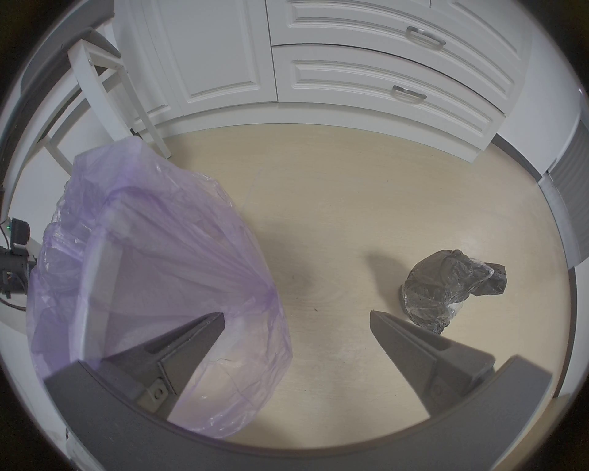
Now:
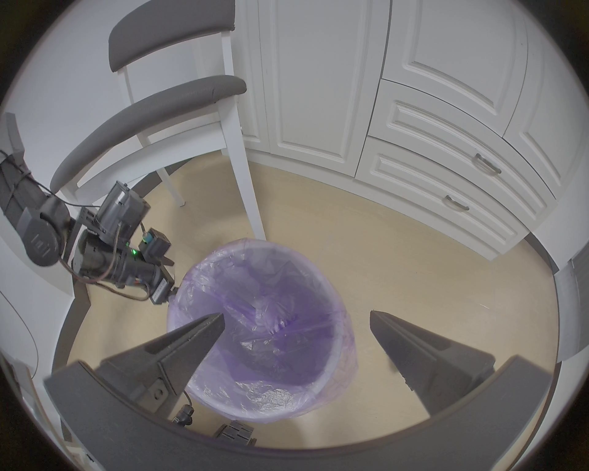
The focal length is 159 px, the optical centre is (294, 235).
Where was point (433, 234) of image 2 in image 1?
[395, 140]
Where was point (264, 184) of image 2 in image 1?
[184, 148]
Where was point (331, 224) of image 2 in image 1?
[261, 157]
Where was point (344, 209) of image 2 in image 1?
[275, 138]
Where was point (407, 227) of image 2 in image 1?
[360, 138]
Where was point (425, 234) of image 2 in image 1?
[385, 141]
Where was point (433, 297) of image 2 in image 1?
[420, 206]
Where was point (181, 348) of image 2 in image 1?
on the gripper
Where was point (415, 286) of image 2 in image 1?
[391, 196]
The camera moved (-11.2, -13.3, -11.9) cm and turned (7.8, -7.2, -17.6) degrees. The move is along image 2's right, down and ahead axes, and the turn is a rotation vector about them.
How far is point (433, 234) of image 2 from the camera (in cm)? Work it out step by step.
Match in image 1: (395, 140)
Lens distortion: too large to triangulate
Depth by eye ≈ 53.8 cm
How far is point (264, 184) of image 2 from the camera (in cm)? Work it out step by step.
Match in image 1: (184, 148)
Lens distortion: too large to triangulate
Depth by eye ≈ 69.8 cm
